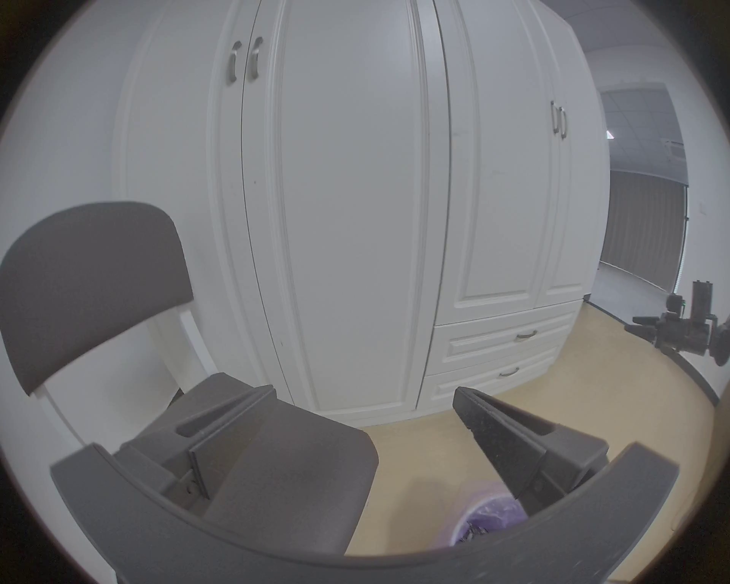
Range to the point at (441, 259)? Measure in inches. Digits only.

16.4

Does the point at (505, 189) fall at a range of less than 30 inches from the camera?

Yes

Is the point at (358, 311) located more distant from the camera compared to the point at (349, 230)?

Yes

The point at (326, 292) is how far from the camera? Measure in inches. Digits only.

16.1

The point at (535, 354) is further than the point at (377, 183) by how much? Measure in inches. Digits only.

12.1

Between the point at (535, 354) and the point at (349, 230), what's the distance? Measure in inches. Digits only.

34.7

